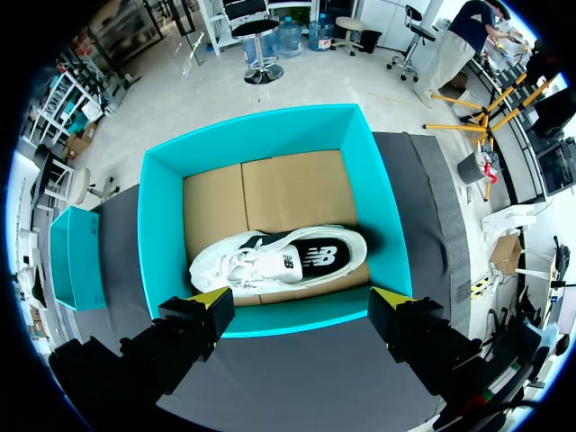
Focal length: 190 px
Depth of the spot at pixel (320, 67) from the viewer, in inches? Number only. 56.0
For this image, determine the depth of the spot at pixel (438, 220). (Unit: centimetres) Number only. 36.7
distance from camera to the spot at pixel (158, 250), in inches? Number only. 9.6
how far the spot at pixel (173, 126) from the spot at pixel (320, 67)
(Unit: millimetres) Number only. 1525
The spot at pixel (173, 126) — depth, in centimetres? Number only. 127.1
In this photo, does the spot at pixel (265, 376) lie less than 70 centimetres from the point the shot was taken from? yes
